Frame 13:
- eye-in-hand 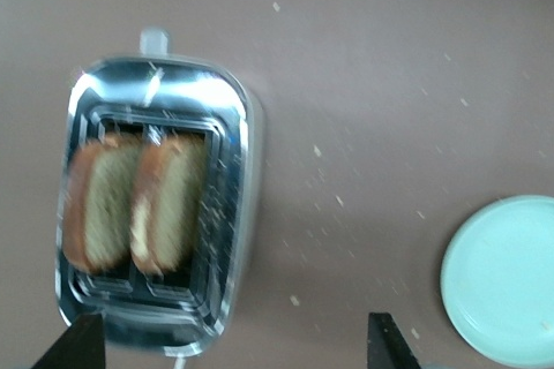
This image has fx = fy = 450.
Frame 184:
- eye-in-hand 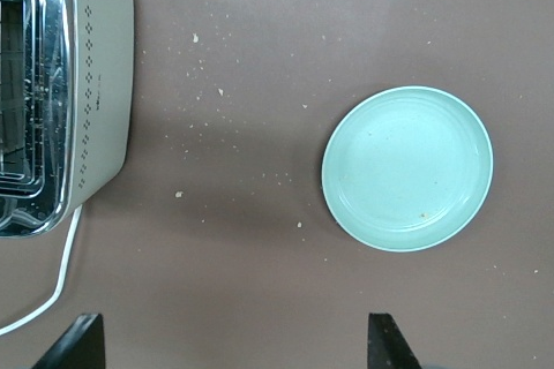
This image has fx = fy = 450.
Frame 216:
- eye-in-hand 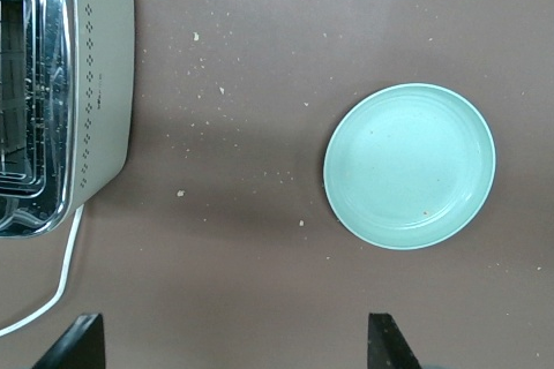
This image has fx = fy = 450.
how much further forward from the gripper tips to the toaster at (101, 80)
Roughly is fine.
around 24 centimeters
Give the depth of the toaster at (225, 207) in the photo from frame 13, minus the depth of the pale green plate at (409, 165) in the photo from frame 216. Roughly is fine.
-17 centimeters
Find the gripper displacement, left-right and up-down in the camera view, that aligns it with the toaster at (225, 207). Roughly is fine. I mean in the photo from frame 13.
left: 2 centimeters, up: 0 centimeters
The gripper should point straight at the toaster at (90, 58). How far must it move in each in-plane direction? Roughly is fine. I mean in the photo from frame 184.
left: 13 centimeters, up: 12 centimeters
